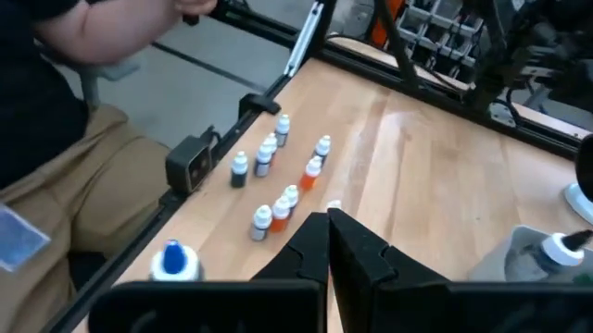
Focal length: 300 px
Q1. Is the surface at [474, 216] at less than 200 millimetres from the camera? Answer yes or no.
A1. no

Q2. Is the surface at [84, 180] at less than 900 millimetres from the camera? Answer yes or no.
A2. yes

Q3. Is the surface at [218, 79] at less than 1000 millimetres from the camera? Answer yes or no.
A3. no

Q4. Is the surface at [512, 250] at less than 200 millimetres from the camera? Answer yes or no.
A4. no

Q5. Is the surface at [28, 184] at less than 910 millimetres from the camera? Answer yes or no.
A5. yes

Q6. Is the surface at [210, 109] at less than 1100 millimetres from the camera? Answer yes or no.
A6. no

